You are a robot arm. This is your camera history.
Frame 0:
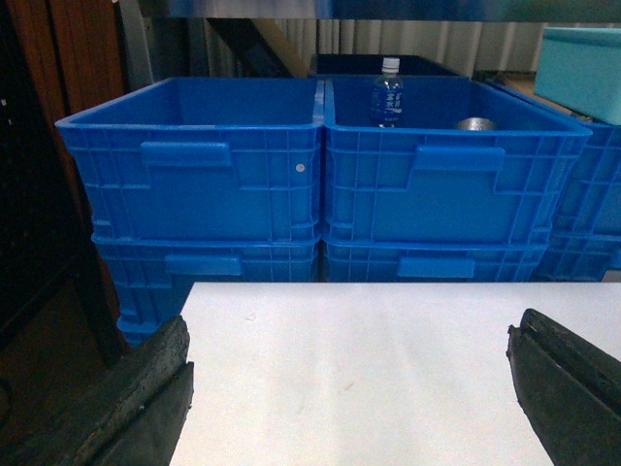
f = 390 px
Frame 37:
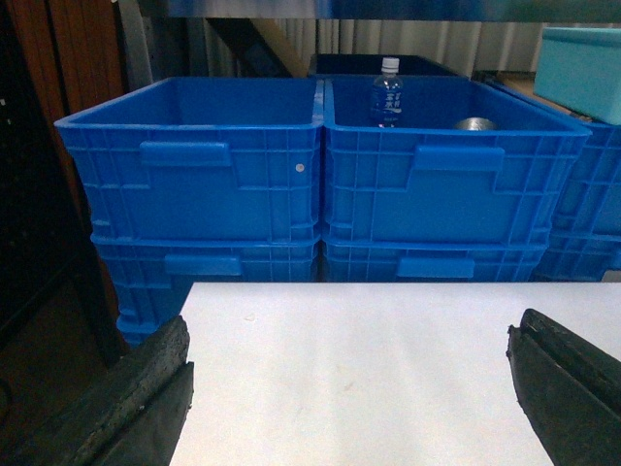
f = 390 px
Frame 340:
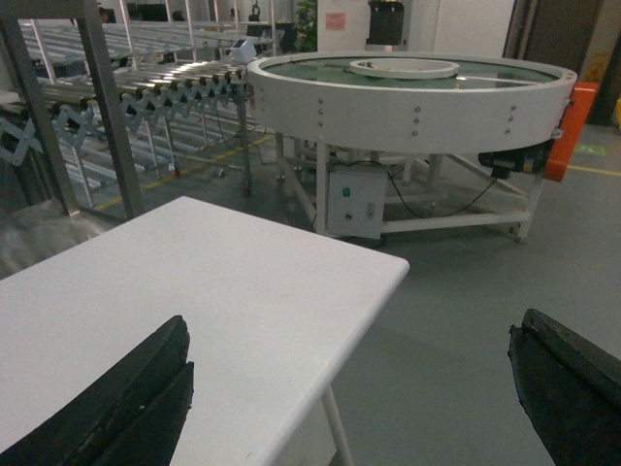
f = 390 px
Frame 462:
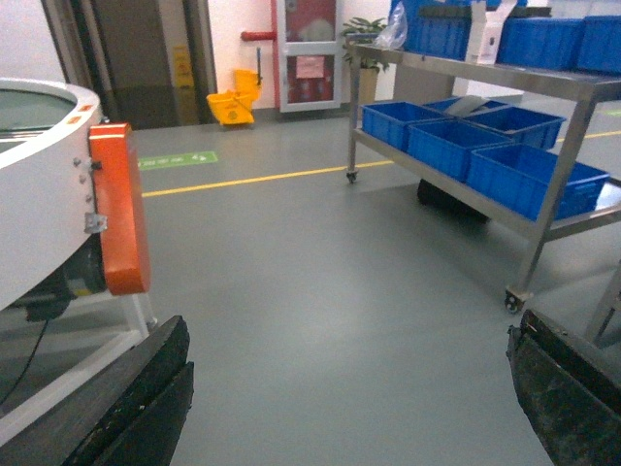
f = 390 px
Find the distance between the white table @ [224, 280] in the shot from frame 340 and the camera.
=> 569 mm
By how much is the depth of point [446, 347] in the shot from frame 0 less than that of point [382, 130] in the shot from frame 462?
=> 1906 mm
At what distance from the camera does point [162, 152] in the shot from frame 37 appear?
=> 445 mm
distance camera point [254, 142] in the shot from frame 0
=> 451 mm
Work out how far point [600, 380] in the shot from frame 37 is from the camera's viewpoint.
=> 76 mm
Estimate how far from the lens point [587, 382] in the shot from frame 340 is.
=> 77 mm
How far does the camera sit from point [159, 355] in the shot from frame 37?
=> 85 mm
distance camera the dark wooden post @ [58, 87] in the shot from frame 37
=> 802 mm
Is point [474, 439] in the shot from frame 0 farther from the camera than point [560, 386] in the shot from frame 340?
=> Yep
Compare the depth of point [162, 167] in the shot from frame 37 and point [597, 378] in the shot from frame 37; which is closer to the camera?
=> Point [597, 378] in the shot from frame 37
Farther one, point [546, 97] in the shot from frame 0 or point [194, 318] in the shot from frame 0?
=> Point [546, 97] in the shot from frame 0
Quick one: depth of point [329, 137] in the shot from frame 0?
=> 463 mm
